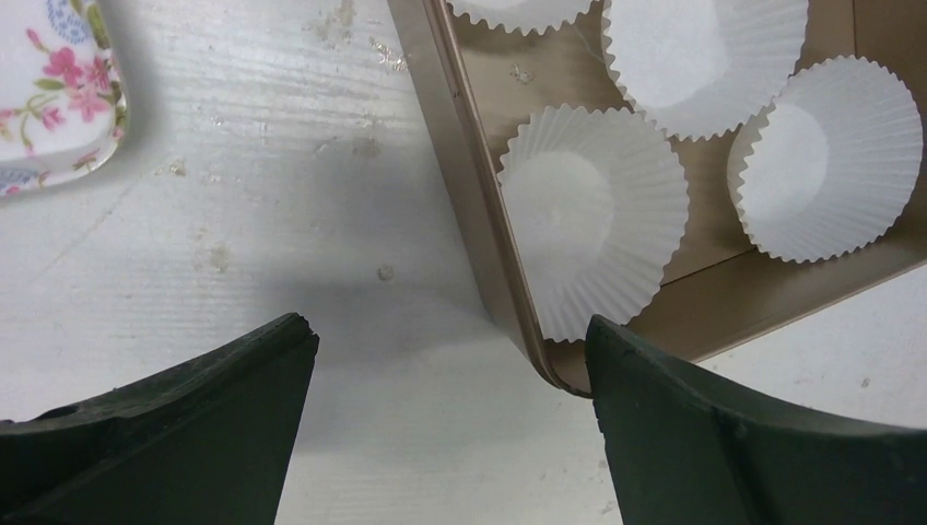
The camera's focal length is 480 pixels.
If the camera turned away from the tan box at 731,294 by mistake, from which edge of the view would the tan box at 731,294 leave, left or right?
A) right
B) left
A
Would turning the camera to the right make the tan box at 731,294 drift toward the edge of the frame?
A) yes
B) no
B
